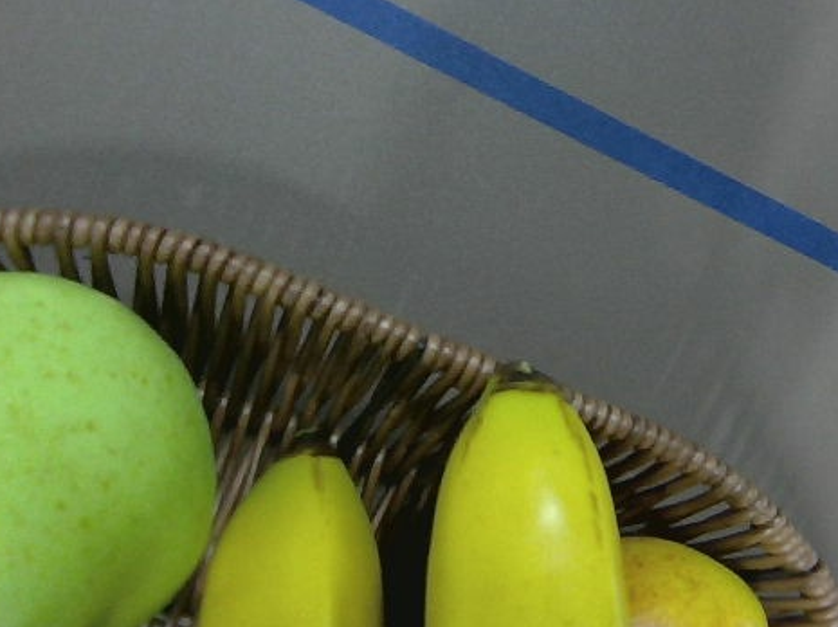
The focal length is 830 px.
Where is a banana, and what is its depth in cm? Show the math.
Pixel: (525, 570)
Edges: (433, 529), (617, 529)
Size in the image = 617 - 433 = 184 px
Actual size ≈ 3.2 cm
Depth = focal length * actual size / size in the image = 830 * 3.2 / 184 = 14.4 cm
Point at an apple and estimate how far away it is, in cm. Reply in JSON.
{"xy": [696, 617], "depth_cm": 17.4}
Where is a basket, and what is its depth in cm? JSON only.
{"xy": [289, 355], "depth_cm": 18.2}
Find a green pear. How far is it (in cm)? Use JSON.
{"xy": [53, 453], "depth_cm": 13.0}
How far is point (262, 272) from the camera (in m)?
0.166
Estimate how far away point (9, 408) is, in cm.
13.0
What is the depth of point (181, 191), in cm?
20.4
